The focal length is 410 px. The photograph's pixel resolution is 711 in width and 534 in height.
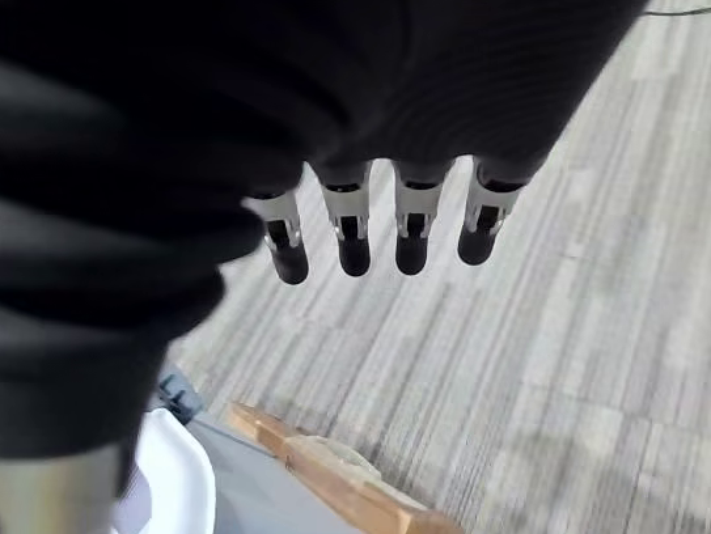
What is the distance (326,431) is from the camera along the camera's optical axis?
83.1 centimetres

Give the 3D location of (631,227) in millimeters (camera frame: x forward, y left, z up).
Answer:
(701, -467, 66)

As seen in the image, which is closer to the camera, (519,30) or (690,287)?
(519,30)

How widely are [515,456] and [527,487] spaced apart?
46 millimetres

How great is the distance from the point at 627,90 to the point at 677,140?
16.3 cm

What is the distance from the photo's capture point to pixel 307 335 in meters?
0.99

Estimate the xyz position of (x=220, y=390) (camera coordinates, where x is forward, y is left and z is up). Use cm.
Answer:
(107.1, 35.6, -32.8)

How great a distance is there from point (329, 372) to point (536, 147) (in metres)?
0.85

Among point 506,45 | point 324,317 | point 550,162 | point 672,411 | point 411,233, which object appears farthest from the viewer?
point 324,317

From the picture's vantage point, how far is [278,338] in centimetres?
104.4

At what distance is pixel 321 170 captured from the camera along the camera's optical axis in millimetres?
108

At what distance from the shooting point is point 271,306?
111.7 cm

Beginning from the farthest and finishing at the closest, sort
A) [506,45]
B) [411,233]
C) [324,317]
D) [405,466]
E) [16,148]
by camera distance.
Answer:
1. [324,317]
2. [405,466]
3. [411,233]
4. [506,45]
5. [16,148]

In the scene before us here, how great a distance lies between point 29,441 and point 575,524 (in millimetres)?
683

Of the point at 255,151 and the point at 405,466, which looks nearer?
the point at 255,151

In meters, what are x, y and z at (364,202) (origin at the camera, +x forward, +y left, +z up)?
(0.149, -0.003, 0.023)

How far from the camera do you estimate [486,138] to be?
0.296 ft

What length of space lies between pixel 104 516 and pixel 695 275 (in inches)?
30.38

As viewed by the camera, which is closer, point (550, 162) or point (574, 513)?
point (574, 513)

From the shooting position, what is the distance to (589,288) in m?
0.69

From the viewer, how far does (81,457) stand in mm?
62

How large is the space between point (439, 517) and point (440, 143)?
24.04 inches

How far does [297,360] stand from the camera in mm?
972
